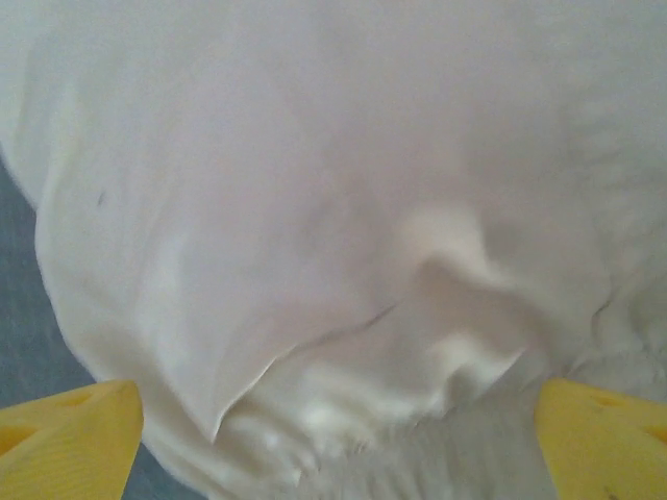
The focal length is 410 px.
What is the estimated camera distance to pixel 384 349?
17.8cm

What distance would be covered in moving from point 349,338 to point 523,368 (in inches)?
2.86

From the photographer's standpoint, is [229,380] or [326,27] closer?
[326,27]

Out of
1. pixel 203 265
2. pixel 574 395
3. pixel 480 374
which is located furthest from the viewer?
pixel 203 265

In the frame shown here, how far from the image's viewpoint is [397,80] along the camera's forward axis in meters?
0.168

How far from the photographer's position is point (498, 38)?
0.153 metres

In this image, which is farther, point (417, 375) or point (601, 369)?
point (417, 375)

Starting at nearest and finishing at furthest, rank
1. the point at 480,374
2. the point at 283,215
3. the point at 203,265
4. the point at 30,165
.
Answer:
the point at 480,374 < the point at 283,215 < the point at 203,265 < the point at 30,165

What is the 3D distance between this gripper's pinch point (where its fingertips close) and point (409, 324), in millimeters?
88

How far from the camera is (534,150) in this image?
152 millimetres

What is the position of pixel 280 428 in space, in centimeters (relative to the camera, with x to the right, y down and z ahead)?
(-2.8, 9.1, 20.2)

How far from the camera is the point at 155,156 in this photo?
22.2cm

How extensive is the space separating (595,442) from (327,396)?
0.426ft

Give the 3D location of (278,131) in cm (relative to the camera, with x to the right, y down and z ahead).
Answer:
(-2.8, -5.4, 19.2)

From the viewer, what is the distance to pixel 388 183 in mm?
174

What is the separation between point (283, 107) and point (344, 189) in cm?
4.9

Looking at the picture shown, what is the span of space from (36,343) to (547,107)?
333 mm

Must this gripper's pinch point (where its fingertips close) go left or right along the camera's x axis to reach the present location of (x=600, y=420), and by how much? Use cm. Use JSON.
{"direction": "right", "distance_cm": 4.7}

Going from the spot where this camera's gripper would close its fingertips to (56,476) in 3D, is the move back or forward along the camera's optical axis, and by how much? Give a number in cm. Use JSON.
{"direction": "back", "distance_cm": 2.6}

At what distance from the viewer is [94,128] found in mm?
237

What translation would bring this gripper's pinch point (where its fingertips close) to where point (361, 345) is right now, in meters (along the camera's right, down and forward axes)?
(0.010, 0.009, 0.089)

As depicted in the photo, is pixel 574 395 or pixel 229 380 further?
pixel 229 380

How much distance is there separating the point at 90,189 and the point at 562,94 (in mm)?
251

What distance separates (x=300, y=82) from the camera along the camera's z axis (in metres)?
0.185

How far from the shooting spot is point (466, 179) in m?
0.162

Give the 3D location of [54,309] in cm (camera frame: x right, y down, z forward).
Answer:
(-18.7, 4.2, 26.7)

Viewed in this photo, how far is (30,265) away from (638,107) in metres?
0.343
